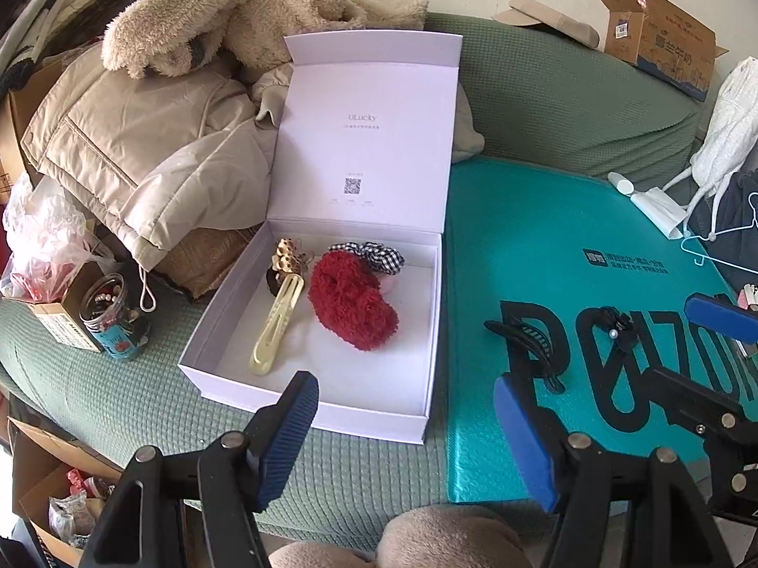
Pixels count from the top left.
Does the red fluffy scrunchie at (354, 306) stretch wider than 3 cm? yep
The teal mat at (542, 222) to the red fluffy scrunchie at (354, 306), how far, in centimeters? ~36.0 cm
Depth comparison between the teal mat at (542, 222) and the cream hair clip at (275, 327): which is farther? the teal mat
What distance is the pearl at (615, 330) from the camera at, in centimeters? ~32.7 cm
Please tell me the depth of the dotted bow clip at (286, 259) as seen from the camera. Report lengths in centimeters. ~32.3 cm
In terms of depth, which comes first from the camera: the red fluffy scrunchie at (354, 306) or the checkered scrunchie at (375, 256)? the red fluffy scrunchie
